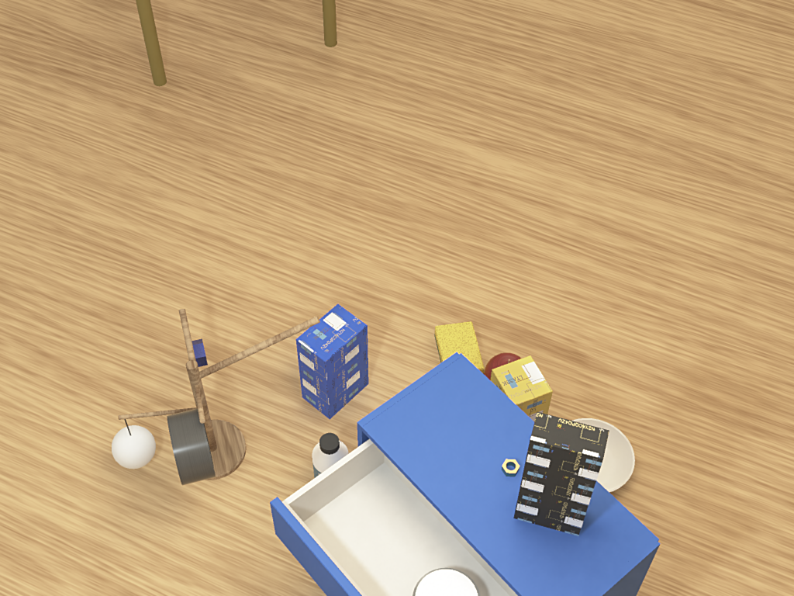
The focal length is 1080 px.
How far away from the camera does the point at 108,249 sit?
2.002 m

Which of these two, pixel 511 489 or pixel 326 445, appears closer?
pixel 511 489

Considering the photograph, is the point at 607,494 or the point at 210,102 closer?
the point at 607,494

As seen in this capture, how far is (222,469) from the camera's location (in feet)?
5.599

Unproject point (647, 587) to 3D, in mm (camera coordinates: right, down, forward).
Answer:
(372, 431, 1607)

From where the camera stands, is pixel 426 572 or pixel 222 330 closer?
pixel 426 572

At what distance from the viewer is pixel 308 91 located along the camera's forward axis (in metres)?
2.275

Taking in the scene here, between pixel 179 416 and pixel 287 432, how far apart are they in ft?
0.906

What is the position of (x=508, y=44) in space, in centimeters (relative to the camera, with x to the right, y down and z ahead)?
(24.5, -55.7, 237.5)

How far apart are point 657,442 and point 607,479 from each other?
0.379 ft

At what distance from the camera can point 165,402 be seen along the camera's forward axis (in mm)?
1798

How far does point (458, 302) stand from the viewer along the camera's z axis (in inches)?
76.13

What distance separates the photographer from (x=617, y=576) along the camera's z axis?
127.5cm

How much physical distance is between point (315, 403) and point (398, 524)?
0.401 m

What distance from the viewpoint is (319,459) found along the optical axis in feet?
5.324

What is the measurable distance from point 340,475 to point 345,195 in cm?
80.6

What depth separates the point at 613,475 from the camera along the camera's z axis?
1714 millimetres
